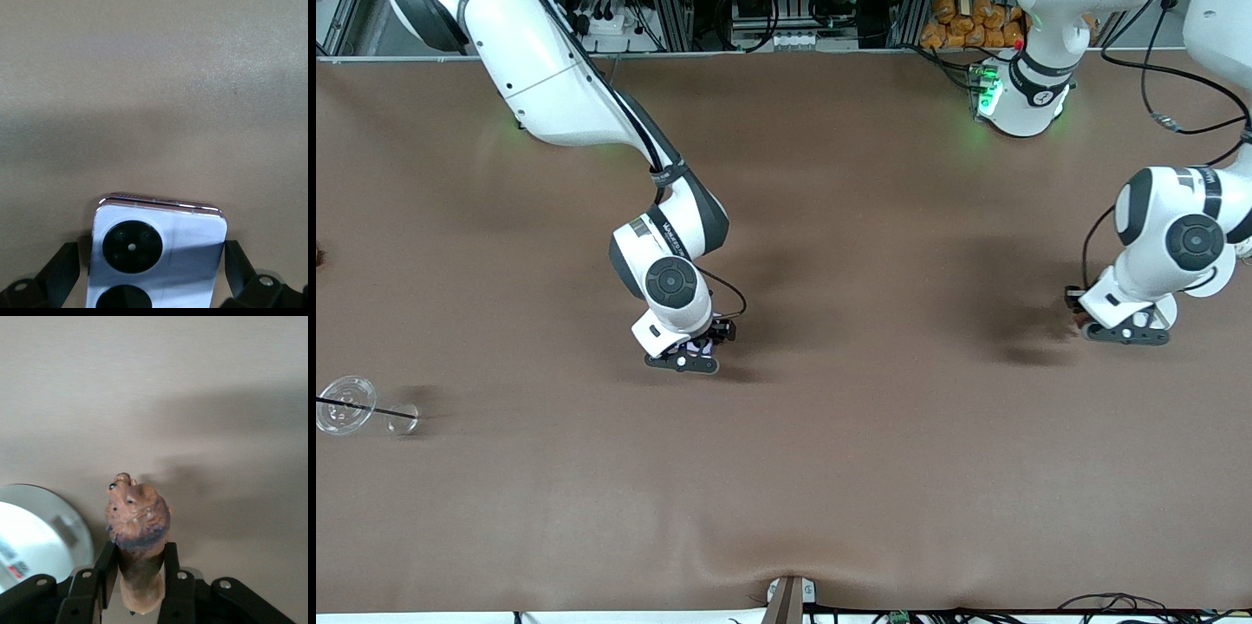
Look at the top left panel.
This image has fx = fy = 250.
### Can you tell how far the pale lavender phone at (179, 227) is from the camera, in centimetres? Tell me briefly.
Measured from the camera, the pale lavender phone at (179, 227) is 13.2 cm away.

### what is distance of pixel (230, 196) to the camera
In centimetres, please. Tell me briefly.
The distance from the camera to pixel (230, 196) is 14.7 cm.

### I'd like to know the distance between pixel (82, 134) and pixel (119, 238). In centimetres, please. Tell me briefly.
The Euclidean distance from pixel (82, 134) to pixel (119, 238) measures 5.9 cm.

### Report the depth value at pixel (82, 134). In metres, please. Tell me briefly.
Along the camera's viewing axis, pixel (82, 134) is 0.137 m out.

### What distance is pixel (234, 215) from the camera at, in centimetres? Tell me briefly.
The camera is separated from pixel (234, 215) by 15.0 cm.

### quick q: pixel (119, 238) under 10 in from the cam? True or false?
True

